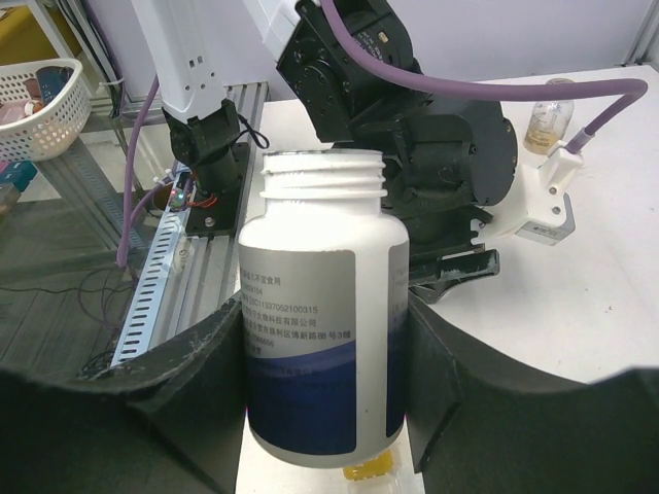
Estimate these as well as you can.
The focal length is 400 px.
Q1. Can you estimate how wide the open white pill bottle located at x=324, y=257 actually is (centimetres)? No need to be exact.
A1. My estimate is 5 cm.

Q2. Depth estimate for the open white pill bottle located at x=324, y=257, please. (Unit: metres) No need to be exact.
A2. I'd say 0.10 m.

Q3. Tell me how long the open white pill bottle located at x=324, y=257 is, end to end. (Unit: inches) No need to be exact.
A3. 3 in end to end.

